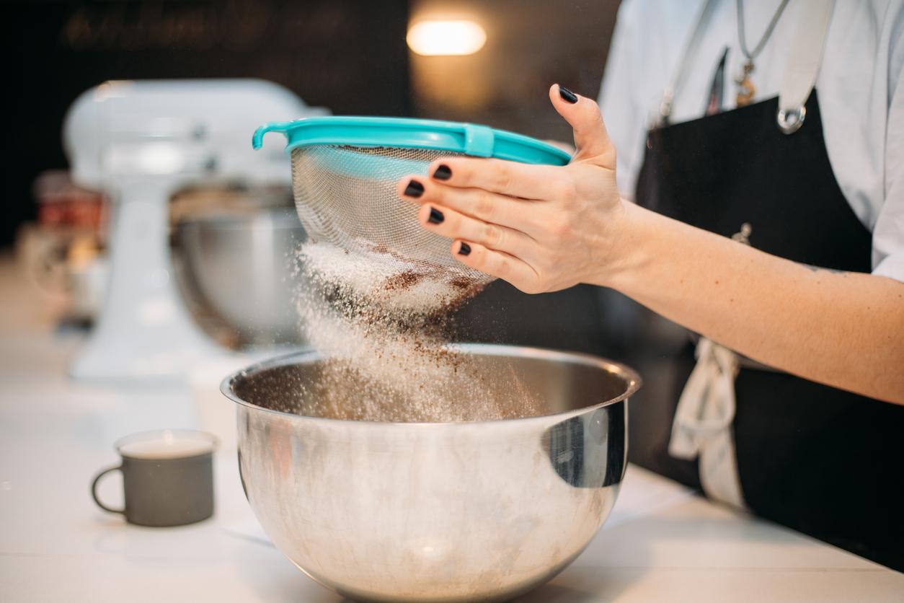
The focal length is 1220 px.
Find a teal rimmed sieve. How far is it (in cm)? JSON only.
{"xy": [372, 175], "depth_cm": 80.8}
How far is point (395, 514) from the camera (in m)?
0.727
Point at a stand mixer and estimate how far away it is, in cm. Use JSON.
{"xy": [142, 191], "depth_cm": 149.2}
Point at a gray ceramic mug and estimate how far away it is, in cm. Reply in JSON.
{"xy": [164, 477], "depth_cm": 94.8}
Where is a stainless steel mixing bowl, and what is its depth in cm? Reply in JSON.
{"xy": [245, 272], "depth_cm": 148.2}
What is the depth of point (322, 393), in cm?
92.2
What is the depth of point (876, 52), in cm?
88.4
